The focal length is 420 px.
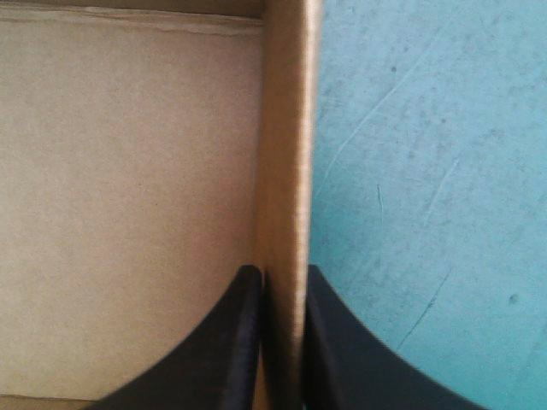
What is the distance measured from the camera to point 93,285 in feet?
0.64

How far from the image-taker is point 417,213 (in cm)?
19.2

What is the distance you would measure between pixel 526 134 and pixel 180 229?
0.526 ft

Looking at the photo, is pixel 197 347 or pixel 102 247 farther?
pixel 102 247

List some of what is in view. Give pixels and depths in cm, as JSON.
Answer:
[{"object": "tray floor", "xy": [129, 196], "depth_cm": 19.1}]

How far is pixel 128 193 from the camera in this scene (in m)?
0.19

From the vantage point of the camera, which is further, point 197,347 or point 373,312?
point 373,312

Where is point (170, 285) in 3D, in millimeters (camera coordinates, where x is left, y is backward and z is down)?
(47, -195, 46)

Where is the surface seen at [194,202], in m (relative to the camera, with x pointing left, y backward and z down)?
(0.036, -0.192, 0.008)

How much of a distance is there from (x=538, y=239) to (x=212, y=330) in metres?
0.17

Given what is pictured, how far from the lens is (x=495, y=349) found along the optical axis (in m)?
0.20

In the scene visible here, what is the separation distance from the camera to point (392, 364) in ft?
0.24

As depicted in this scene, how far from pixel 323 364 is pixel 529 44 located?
0.581 ft

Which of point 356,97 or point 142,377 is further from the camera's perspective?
point 356,97

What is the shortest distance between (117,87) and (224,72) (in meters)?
0.05

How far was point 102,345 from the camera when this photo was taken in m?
0.20

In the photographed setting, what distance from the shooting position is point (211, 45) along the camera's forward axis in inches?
7.29

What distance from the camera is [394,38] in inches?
7.29
